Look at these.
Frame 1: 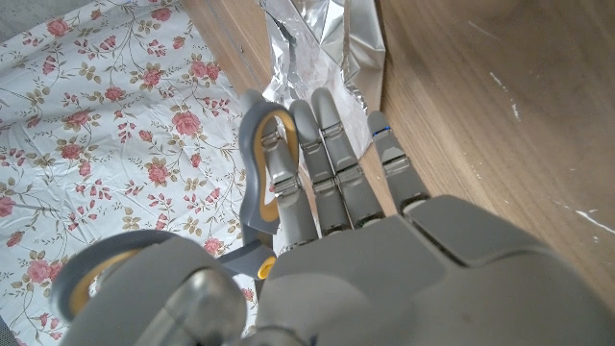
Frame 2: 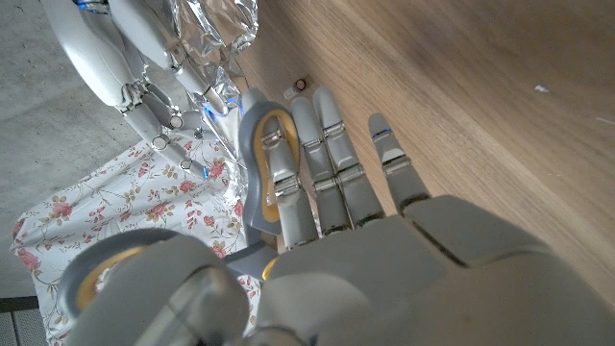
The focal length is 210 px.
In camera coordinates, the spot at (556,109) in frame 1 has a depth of one hundred twenty-four millimetres.
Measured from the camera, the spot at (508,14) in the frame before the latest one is one hundred twenty millimetres away.
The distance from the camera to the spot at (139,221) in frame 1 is six hundred seventy-one millimetres.
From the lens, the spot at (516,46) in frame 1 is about one hundred twenty-four millimetres away.
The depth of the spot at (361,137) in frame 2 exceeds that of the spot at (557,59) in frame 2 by one hundred ninety-four millimetres.
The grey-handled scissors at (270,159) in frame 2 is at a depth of one hundred nine millimetres.
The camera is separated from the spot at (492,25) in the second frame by one hundred forty-four millimetres.
